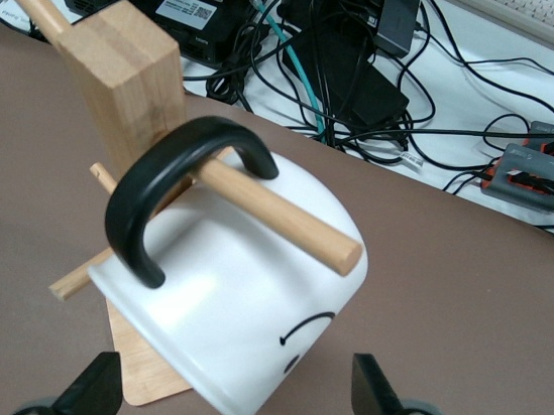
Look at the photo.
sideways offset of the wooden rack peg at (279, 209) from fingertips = right: 0.015 m
